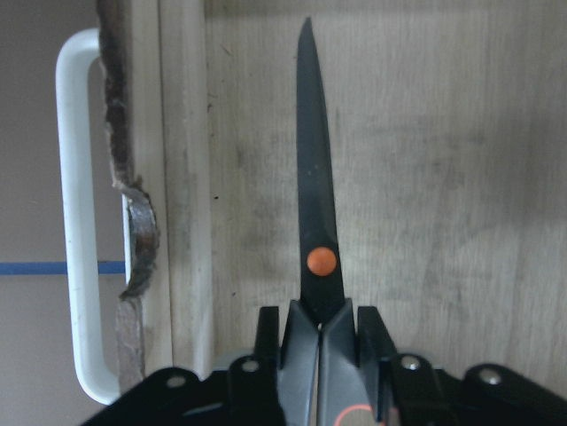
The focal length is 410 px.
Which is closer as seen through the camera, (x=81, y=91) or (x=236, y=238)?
(x=81, y=91)

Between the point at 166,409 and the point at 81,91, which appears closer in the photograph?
the point at 166,409

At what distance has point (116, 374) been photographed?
0.199 metres

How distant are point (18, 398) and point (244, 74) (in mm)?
319

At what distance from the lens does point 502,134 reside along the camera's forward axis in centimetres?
19.5

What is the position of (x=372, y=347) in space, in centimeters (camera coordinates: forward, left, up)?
(12.9, -2.7, -4.3)

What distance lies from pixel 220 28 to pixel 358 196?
10.4 centimetres

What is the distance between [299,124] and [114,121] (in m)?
0.065

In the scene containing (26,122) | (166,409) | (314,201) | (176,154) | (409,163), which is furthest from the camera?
(26,122)

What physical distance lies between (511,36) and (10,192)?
34.7cm

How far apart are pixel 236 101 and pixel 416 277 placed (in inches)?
4.88

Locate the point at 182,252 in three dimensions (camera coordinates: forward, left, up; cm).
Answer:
(17.4, 4.4, -1.7)

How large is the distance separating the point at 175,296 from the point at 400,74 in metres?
0.144

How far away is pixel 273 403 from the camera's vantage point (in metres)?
0.091

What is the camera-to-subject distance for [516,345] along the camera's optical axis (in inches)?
8.15

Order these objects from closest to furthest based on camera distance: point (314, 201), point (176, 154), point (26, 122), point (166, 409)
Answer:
point (166, 409)
point (314, 201)
point (176, 154)
point (26, 122)

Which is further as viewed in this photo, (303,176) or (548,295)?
(548,295)

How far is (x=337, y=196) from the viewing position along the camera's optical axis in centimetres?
20.1

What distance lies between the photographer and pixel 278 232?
0.205 metres

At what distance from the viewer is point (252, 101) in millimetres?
198

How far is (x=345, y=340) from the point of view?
14.4cm

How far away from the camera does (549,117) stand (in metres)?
0.193

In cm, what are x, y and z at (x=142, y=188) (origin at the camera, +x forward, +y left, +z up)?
(15.3, 5.4, 0.9)
